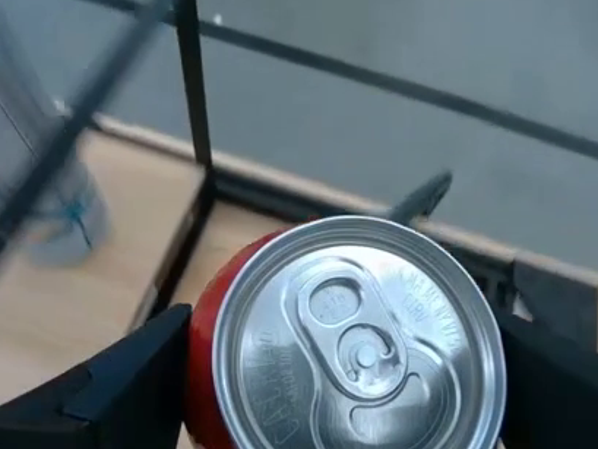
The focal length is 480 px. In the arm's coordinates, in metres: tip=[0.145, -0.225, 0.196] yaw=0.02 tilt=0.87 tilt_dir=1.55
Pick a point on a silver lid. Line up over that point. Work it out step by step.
Silver lid: pixel (361, 370)
Where the gripper would land: (341, 321)
Gap right in the image ~ 0.000 m
Gap up in the image ~ -0.016 m
Image right, in the arm's axes = (cos(yaw), sin(yaw)) = (cos(0.02), sin(0.02)) = (1.000, 0.020)
Image up, in the arm's axes = (-sin(yaw), cos(yaw)) = (-0.020, 1.000)
Move = gap right * image right + gap up * image up = 0.000 * (1.000, 0.020) + (-0.016) * (-0.020, 1.000) = (0.000, -0.016) m
New position = tip + move = (0.145, -0.225) + (0.000, -0.016) = (0.145, -0.241) m
Distance to move = sqrt(0.000**2 + (-0.016)**2) = 0.016 m
Lined up before the move (within 0.02 m)? 0.016 < 0.02, so yes
